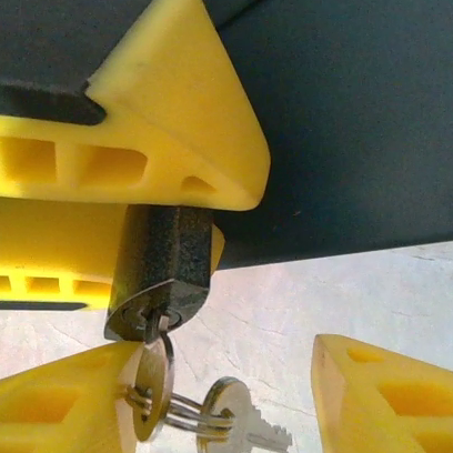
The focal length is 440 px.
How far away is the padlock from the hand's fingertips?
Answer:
1.2 inches.
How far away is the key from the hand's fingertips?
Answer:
0.7 inches.
